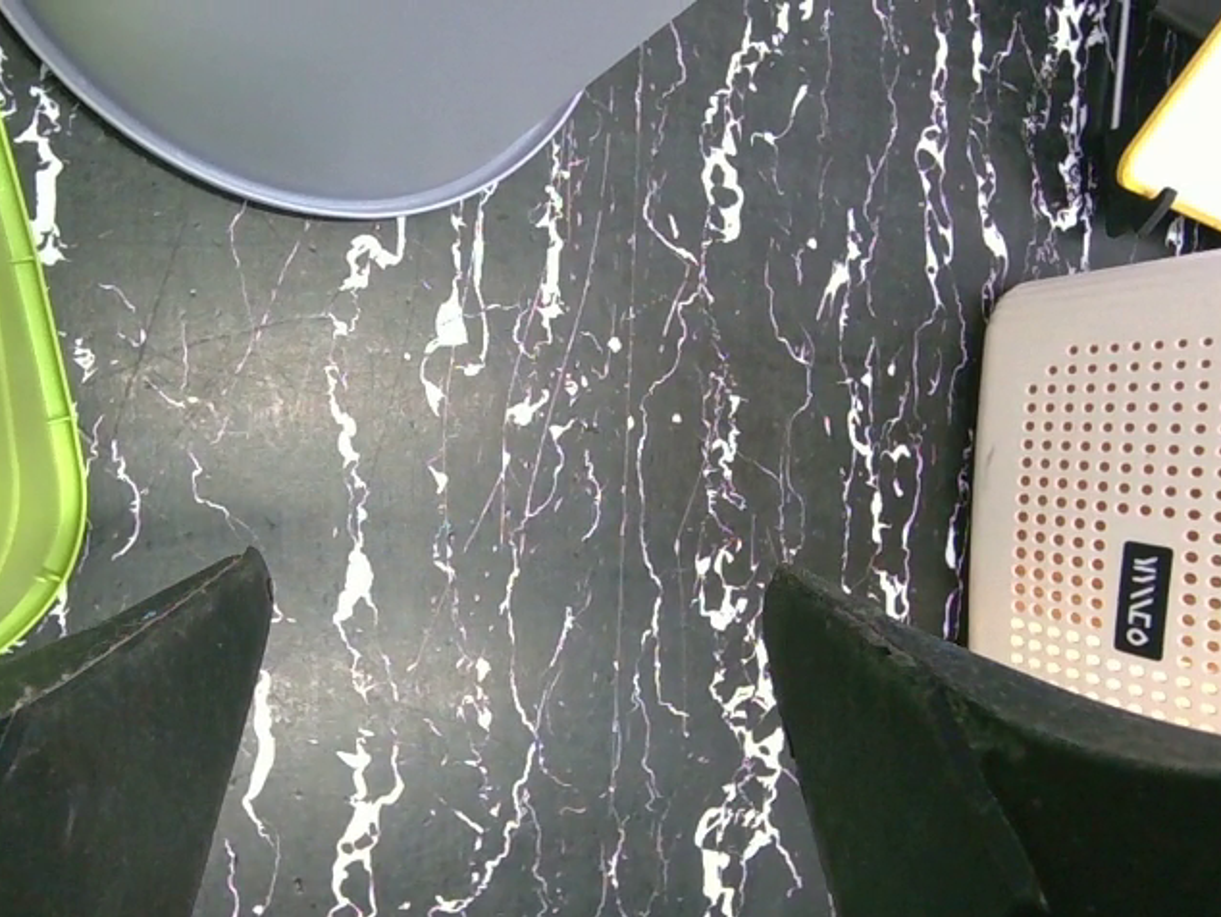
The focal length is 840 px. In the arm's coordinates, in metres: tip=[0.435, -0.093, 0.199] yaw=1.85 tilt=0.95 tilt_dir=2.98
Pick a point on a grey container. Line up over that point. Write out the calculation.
Grey container: at (347, 106)
Spot straight below the gripper: (270, 503)
Error right in the picture ≈ 0.005 m
Error up in the picture ≈ 0.119 m
Picture right, in the arm's axes = (cos(yaw), sin(yaw)) = (cos(1.85), sin(1.85)) = (-0.276, 0.961)
Picture up, in the arm's axes = (-sin(yaw), cos(yaw)) = (-0.961, -0.276)
Move = error right × picture right + error up × picture up = 0.005 × (-0.276, 0.961) + 0.119 × (-0.961, -0.276) = (-0.116, -0.028) m
Goal = tip + move = (0.435, -0.093) + (-0.116, -0.028) = (0.319, -0.121) m
Length of the move = √((-0.116)² + (-0.028)²) = 0.119 m
Lined up already (within 0.02 m)? 0.119 ≥ 0.02, so no
